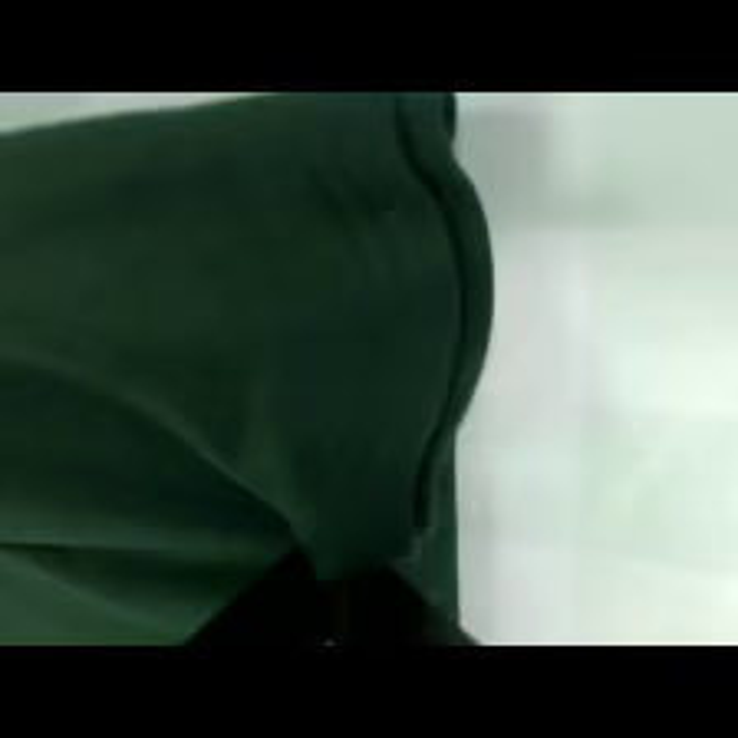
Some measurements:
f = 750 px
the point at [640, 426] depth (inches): 7.1
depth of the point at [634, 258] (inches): 6.3
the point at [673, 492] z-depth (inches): 7.2
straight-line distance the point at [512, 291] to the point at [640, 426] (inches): 1.8
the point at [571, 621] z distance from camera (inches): 8.4
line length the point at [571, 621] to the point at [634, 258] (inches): 4.2
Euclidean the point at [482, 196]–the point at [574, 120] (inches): 0.9
